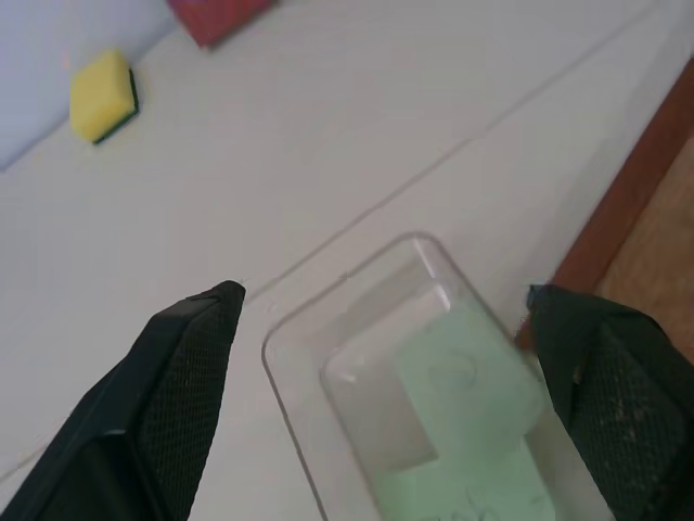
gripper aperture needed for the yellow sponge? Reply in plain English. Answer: Around 0.086 m across.
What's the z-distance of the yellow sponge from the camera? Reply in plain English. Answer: 0.455 m, roughly.
